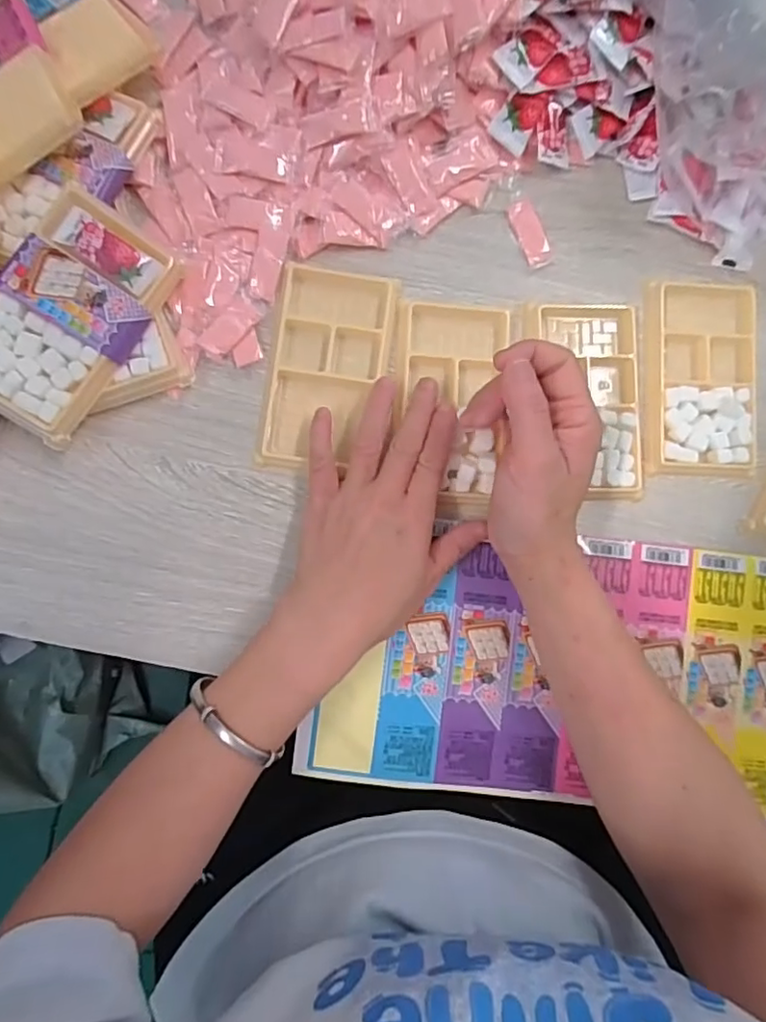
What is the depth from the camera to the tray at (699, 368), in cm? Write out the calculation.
Opposite edges: (699, 282), (699, 474)
Physical size parallel to the image plane: about 13.1 cm
Size in pixels = 474 - 282 = 192 px
Focal length: about 580 px
Distance from the camera = focal length * physical size / size in pixels = 580 * 13.1 / 192 = 39.6 cm
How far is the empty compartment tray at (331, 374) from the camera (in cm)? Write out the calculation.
Opposite edges: (325, 268), (296, 466)
Physical size parallel to the image plane: about 13.3 cm
Size in pixels = sqrt((325 - 296)^2 + (466 - 268)^2) = 200 px
Distance from the camera = focal length * physical size / size in pixels = 580 * 13.3 / 200 = 38.6 cm
